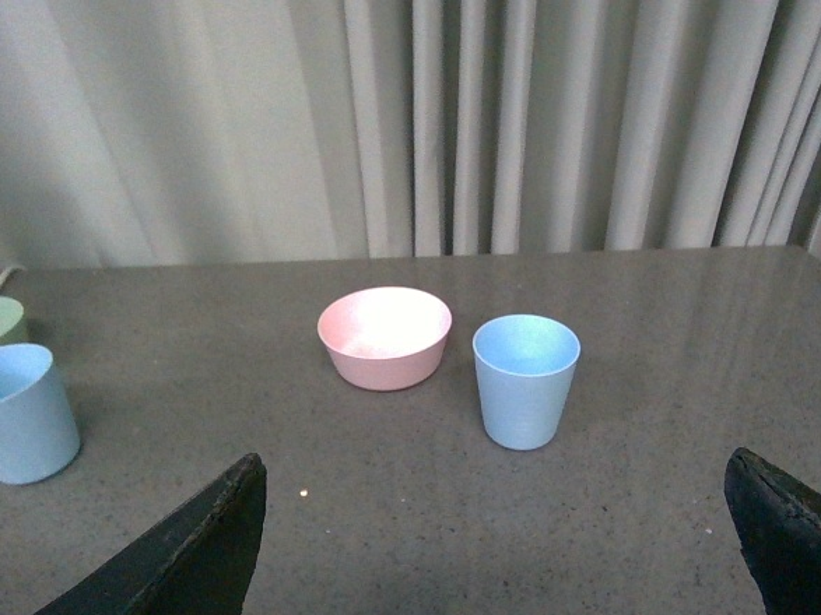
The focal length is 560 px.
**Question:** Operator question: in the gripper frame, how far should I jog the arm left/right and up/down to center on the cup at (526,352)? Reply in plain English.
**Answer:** The alignment correction needed for the cup at (526,352) in the tool frame is 5 centimetres to the right and 16 centimetres down.

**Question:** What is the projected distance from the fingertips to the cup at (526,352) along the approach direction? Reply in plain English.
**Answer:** 31 centimetres.

